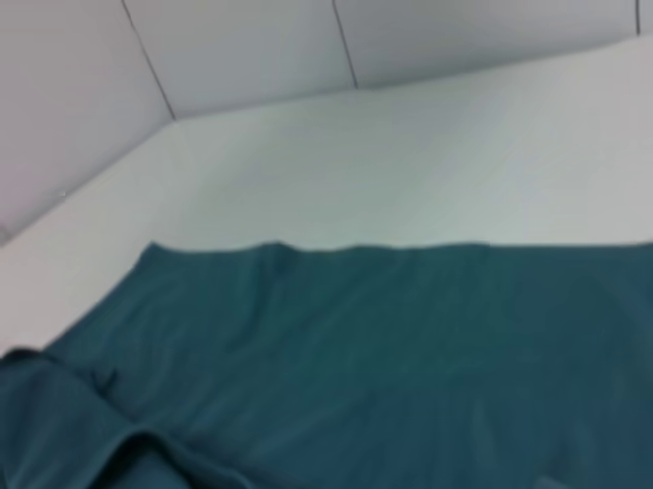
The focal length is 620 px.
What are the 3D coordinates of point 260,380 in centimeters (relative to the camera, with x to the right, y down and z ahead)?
(-5.0, 9.4, 43.6)

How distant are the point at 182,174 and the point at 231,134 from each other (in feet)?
0.413

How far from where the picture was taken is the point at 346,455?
0.355 metres

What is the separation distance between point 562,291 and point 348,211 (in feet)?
0.823

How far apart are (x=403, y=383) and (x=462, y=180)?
26.7cm

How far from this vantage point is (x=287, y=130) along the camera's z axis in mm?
895

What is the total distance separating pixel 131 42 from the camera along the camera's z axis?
1025mm

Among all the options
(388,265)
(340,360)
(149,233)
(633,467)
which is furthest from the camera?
(149,233)

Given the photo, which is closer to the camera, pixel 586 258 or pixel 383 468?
pixel 383 468

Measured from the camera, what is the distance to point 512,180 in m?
0.565

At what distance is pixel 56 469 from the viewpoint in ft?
1.384

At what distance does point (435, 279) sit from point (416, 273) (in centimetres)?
1.9

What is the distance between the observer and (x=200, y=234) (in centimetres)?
67.8

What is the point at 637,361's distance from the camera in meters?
0.350

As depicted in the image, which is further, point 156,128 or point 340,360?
point 156,128

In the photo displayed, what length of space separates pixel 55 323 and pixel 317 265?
27.4 cm

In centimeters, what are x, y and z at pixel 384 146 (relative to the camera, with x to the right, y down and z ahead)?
(6.1, -12.0, 73.2)

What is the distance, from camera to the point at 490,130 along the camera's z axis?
673mm

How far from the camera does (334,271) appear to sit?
20.72 inches

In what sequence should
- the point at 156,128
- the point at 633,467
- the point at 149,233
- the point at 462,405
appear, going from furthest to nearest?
the point at 156,128
the point at 149,233
the point at 462,405
the point at 633,467

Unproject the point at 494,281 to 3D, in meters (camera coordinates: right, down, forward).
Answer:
(0.117, 0.025, 0.449)

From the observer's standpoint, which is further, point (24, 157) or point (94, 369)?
point (24, 157)

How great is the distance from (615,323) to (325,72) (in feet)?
2.265
